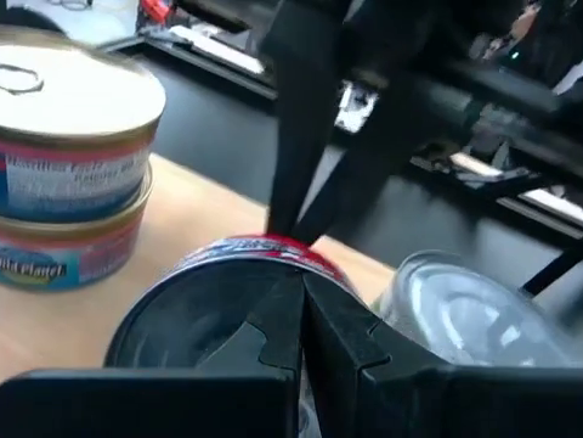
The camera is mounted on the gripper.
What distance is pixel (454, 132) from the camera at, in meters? 0.112 m
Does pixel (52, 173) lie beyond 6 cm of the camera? yes
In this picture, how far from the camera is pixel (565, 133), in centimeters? 11.6 cm
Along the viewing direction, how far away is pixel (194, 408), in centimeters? 3.4 cm
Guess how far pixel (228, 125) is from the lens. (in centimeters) 46.4 cm
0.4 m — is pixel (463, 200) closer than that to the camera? no
